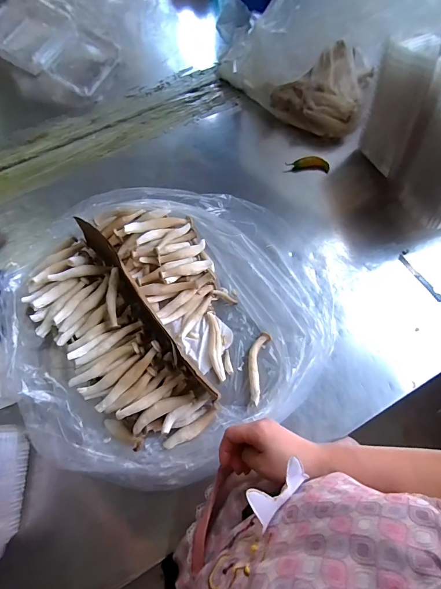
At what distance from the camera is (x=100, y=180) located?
750 mm

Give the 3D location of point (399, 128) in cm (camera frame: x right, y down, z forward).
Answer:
(32.9, -30.5, 63.7)

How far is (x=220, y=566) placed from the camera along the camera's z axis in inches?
12.07

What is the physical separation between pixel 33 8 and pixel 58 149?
362 millimetres

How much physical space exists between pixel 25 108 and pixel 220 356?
2.659 ft

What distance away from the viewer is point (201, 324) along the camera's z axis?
0.628 metres

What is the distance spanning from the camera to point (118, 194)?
2.199 ft

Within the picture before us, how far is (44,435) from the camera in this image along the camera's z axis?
512 millimetres

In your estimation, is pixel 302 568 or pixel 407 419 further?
pixel 407 419

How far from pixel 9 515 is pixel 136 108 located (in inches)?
31.28

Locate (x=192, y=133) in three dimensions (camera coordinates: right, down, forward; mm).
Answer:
(-63, -358, 771)

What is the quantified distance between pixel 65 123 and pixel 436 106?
0.722 meters

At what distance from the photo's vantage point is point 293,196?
91.6 centimetres

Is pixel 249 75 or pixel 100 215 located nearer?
pixel 100 215

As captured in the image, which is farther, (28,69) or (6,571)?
(28,69)

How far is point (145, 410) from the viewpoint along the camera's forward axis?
510 mm

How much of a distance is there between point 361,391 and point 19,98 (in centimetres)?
102.9

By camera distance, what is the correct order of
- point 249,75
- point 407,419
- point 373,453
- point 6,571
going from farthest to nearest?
1. point 407,419
2. point 249,75
3. point 6,571
4. point 373,453

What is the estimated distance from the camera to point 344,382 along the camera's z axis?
0.598 metres

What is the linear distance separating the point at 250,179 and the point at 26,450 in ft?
2.654

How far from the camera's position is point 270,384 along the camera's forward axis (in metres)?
0.590

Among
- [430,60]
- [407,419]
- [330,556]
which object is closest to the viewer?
[330,556]

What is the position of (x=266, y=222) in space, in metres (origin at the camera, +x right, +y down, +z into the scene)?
(0.092, -0.145, 0.694)
